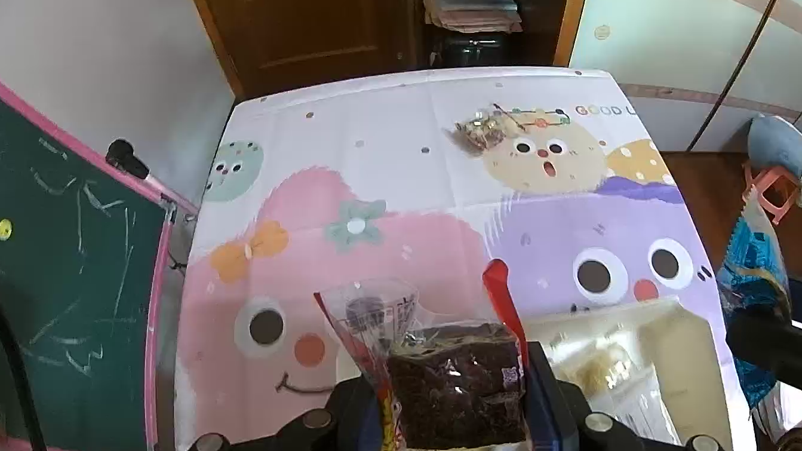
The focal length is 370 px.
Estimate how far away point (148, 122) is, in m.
0.804
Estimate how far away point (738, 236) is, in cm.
9.3
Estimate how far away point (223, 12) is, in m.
1.015
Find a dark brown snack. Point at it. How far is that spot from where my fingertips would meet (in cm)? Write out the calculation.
Where the fingertips would meet: at (451, 355), depth: about 13.1 cm
Dark brown snack: at (455, 378), depth: about 10.3 cm
Ahead = object depth - fingertip depth = 10.3 - 13.1 = -2.8 cm
Right of the fingertips: about 0.1 cm
Down from the fingertips: about 0.0 cm
Distance = sqrt(ahead^2 + right^2 + down^2) = sqrt((-2.8)^2 + 0.1^2 + 0.0^2) = 2.8 cm
